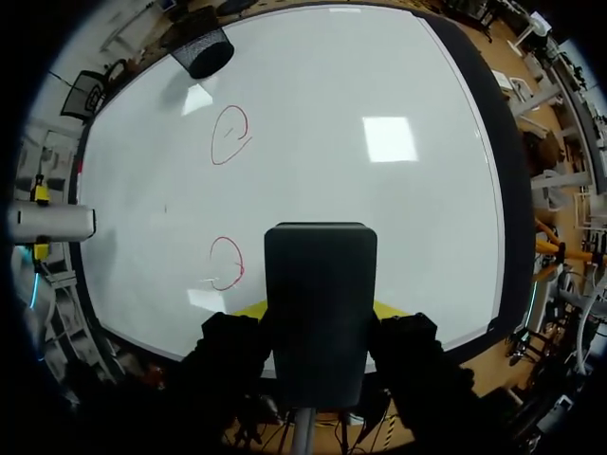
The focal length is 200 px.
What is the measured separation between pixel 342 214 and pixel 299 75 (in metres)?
0.182

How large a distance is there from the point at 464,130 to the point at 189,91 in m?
0.394

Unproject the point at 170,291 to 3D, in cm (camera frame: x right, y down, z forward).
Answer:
(-20.1, 8.8, 21.3)

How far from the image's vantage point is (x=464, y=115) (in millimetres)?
183

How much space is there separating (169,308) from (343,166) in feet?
0.984

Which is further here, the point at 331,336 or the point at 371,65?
the point at 371,65

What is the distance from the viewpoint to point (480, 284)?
0.190 meters

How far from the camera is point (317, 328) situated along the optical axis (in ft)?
0.269

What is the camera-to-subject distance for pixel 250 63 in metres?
0.197

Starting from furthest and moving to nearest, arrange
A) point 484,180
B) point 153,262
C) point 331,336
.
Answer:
point 153,262 > point 484,180 > point 331,336

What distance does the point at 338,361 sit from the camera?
0.083 meters

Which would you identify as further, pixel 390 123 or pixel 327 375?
pixel 390 123

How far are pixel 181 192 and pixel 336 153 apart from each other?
0.192 m

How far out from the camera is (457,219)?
19.0cm

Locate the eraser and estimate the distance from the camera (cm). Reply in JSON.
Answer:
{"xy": [320, 303], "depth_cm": 8.2}

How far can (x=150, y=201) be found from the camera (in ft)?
0.691

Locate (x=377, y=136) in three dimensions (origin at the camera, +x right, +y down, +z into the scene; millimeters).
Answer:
(66, -98, 192)

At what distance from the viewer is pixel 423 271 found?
19.4 centimetres
